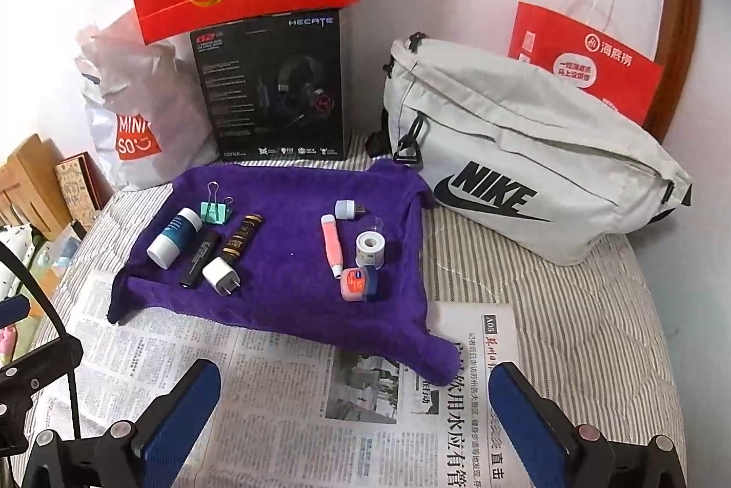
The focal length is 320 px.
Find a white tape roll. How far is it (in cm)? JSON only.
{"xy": [369, 241], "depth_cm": 32.1}
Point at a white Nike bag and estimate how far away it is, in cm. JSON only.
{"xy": [523, 153], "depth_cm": 28.2}
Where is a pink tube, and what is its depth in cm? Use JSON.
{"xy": [329, 225], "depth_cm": 35.4}
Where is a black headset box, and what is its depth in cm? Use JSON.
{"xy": [270, 74], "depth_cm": 35.1}
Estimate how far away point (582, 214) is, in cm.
26.6
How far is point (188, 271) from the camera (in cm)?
32.1
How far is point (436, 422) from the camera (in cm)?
23.8
